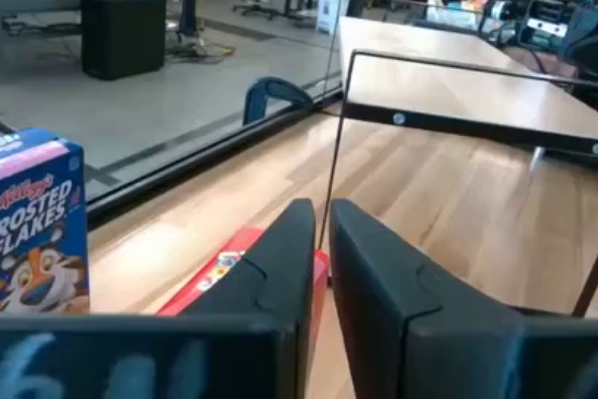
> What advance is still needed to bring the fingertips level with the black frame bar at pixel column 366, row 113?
Around 7.7 inches to go.
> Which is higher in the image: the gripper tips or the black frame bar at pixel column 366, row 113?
The black frame bar at pixel column 366, row 113 is higher in the image.
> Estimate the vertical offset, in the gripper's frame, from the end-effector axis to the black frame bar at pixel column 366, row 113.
Move the gripper 1.3 inches down.
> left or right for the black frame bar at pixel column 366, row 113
Right, no doubt.
